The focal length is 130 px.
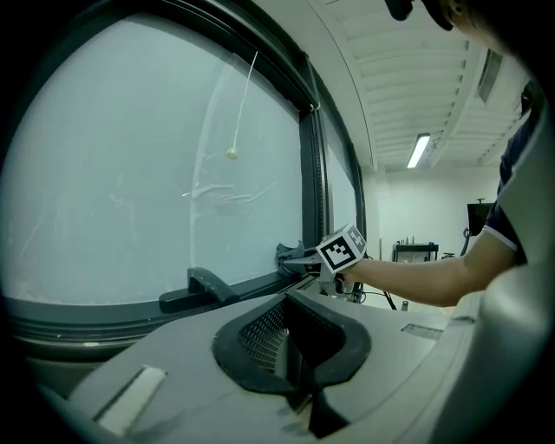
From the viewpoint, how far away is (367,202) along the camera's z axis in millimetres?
2296

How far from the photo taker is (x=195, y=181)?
8.56 inches

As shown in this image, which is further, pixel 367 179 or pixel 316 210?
pixel 367 179

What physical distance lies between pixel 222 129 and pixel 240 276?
349 mm

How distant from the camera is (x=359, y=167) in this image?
2263mm

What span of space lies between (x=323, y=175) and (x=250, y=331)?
0.52 metres

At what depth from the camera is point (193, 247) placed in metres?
0.21

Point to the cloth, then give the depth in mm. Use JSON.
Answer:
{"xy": [290, 256], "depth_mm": 342}

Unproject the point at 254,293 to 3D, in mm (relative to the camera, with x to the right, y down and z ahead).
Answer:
(-48, 142, 239)

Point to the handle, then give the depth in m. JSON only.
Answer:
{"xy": [198, 287], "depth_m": 0.163}

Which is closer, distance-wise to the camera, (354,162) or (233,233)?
(233,233)

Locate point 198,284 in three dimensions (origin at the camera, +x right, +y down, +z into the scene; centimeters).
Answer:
(-11.7, 9.1, 16.2)

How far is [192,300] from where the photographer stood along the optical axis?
0.15 metres

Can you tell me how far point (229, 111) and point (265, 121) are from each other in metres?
0.14

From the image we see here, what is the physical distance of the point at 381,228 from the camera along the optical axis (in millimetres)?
2206

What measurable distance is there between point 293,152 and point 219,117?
12.20 inches

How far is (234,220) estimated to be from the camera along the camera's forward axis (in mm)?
283

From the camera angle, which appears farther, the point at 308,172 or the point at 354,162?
the point at 354,162

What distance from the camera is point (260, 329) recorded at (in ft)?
0.23
